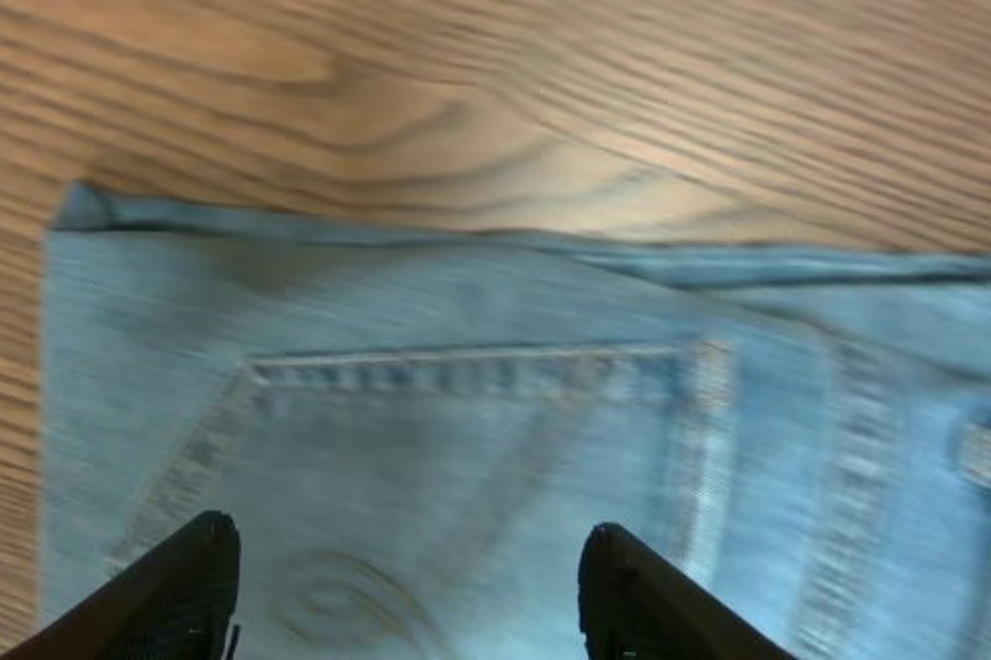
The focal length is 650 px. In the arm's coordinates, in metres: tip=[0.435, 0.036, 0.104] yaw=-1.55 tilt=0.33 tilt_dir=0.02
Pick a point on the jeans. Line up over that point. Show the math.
Jeans: pixel (471, 389)
Going straight down, the gripper lands at: (412, 380)
Gap right in the picture ≈ 0.019 m
Gap up in the picture ≈ -0.003 m
Picture right, in the arm's axes = (cos(yaw), sin(yaw)) = (cos(-1.55), sin(-1.55)) = (0.021, -1.000)
Picture up, in the arm's axes = (-sin(yaw), cos(yaw)) = (1.000, 0.021)
Move = gap right × picture right + gap up × picture up = 0.019 × (0.021, -1.000) + (-0.003) × (1.000, 0.021) = (-0.003, -0.019) m
Target = tip + move = (0.435, 0.036) + (-0.003, -0.019) = (0.432, 0.017) m
Length of the move = √((-0.003)² + (-0.019)²) = 0.019 m
Lined up before moving (within 0.02 m)? 0.019 < 0.02, so yes
